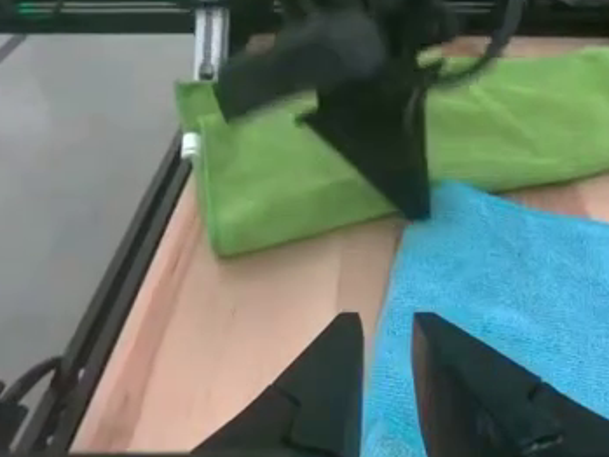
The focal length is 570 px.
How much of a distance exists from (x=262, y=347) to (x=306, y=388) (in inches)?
7.47

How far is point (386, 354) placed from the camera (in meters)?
0.25

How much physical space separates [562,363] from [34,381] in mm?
221

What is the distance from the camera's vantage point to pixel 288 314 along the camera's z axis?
0.887ft

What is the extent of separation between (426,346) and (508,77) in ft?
1.13

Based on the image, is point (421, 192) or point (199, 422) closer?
point (199, 422)

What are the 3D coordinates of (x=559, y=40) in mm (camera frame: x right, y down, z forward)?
(204, -150, 444)

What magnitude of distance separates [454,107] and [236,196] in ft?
0.52

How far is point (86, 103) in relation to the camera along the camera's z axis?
6.738 ft

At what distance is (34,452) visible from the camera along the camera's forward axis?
0.23m

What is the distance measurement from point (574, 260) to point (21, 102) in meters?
2.20

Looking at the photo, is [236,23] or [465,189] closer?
[465,189]

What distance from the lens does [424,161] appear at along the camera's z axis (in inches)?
10.21

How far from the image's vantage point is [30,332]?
1341mm

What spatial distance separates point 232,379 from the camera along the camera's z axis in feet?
0.81

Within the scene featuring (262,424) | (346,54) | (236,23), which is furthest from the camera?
(236,23)

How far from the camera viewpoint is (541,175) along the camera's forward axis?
1.040 feet

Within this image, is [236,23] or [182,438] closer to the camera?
[182,438]

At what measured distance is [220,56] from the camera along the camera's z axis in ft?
1.36

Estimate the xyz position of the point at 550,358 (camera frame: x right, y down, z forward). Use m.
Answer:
(0.108, 0.057, 0.241)

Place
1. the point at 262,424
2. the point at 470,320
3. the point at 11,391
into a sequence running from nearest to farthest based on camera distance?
the point at 262,424 → the point at 11,391 → the point at 470,320

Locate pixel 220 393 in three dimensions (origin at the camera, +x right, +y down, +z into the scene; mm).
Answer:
(-35, 70, 243)

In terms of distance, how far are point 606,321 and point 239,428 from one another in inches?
9.45
